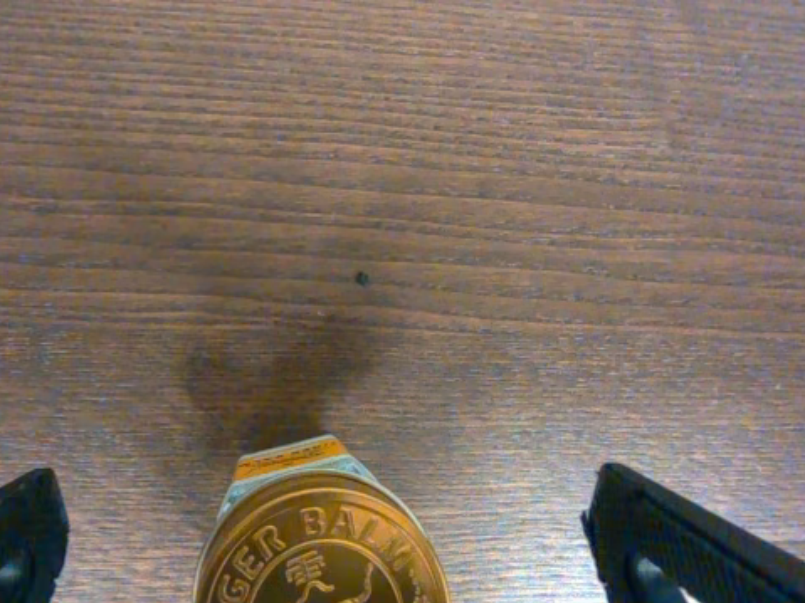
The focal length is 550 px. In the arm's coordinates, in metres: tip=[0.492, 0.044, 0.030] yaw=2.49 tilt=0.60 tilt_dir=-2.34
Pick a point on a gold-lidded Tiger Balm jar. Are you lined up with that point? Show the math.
Gold-lidded Tiger Balm jar: pixel (318, 543)
Where the gripper would land if it went straight down: (325, 495)
Offset right in the picture ≈ -0.002 m
Offset up in the picture ≈ -0.004 m
Picture right, in the arm's axes = (cos(yaw), sin(yaw)) = (cos(2.49), sin(2.49)) = (-0.795, 0.606)
Picture up, in the arm's axes = (-sin(yaw), cos(yaw)) = (-0.606, -0.795)
Move = offset right × picture right + offset up × picture up = -0.002 × (-0.795, 0.606) + (-0.004) × (-0.606, -0.795) = (0.004, 0.002) m
Goal = tip + move = (0.492, 0.044) + (0.004, 0.002) = (0.496, 0.046) m
Distance to move = √(0.004² + 0.002²) = 0.004 m
Lined up (within 0.02 m)? 0.004 < 0.02, so yes
